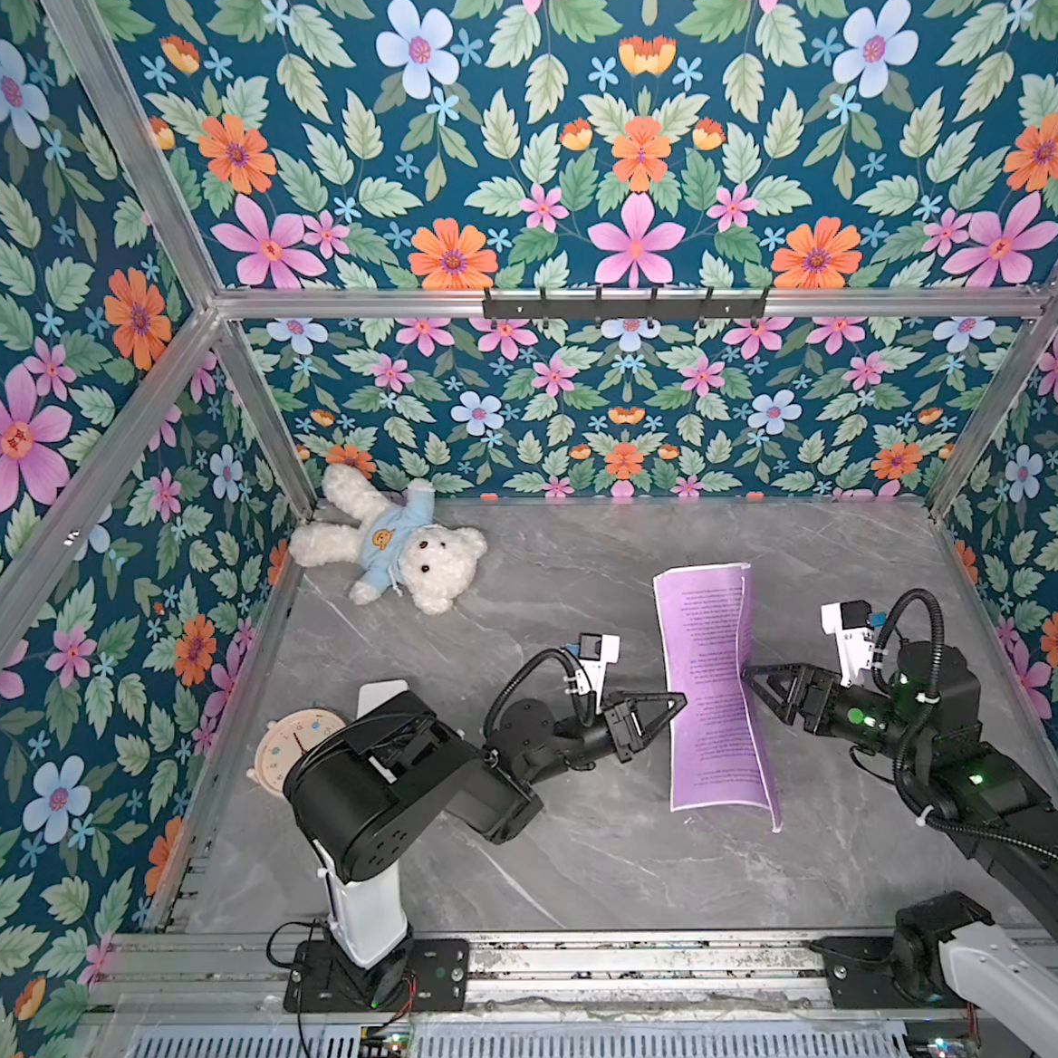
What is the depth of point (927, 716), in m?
0.575
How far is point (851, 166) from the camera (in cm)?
82.1
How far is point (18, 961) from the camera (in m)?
0.660
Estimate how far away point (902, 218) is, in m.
0.873
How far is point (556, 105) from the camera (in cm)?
76.7
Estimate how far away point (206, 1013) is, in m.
0.735
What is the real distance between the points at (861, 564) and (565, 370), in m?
0.599
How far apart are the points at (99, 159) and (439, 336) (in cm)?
43.1
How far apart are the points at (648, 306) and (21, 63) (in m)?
0.714
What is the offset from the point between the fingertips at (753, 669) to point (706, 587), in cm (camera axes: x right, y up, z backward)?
-4.3, 9.2, -6.0
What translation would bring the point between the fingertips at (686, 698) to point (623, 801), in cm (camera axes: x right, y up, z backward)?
-6.8, -15.8, -10.3
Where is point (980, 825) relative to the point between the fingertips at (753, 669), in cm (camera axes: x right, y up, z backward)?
13.0, -9.0, 22.2
